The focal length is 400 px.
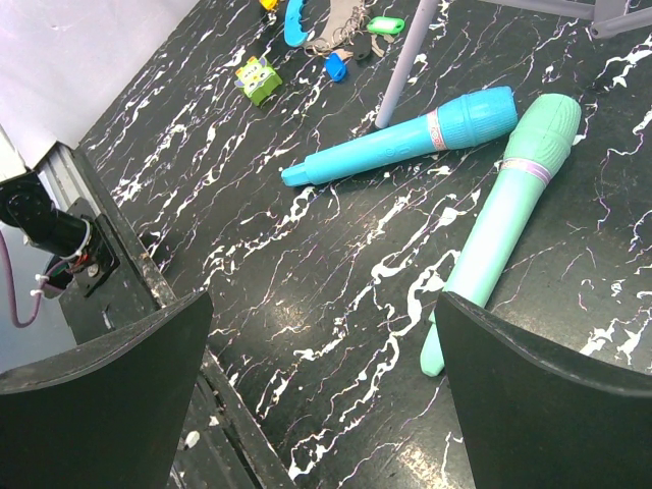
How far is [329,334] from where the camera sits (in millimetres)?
362

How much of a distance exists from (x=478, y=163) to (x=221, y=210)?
299mm

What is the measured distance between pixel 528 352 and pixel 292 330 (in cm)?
30.8

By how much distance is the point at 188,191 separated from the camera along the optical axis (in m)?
0.537

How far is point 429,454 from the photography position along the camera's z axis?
288 millimetres

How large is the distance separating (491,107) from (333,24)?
0.967 feet

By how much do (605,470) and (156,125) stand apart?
2.305 feet

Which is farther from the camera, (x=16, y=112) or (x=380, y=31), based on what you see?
(x=16, y=112)

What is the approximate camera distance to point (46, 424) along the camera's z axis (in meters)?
0.063

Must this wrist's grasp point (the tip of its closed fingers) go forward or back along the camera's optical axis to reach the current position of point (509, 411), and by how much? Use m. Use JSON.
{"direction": "back", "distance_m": 0.058}

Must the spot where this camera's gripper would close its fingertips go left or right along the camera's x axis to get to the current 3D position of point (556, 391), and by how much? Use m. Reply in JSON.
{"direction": "right", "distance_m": 0.044}

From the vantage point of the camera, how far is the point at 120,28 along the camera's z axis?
2.411 ft

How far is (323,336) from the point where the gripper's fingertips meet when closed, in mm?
222

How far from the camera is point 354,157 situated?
38.8cm

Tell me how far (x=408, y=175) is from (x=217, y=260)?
234 mm

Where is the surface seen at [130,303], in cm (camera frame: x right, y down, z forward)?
(-25.1, 7.0, 50.9)

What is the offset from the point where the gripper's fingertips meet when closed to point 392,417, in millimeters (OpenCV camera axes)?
(53, 111, 160)

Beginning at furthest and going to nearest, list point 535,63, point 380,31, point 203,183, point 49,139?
point 49,139
point 203,183
point 380,31
point 535,63

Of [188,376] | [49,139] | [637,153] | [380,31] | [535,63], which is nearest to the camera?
[188,376]

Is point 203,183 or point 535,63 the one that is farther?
point 203,183

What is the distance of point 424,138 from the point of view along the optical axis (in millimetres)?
355

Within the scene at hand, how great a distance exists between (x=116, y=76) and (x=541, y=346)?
0.899 meters

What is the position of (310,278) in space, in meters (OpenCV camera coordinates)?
(-0.016, 0.030, 0.394)

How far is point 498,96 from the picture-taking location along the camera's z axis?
1.069 feet

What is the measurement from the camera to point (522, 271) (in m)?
0.306

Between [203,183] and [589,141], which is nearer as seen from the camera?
[589,141]

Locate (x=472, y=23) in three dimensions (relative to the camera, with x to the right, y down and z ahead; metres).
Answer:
(0.156, -0.240, 0.423)
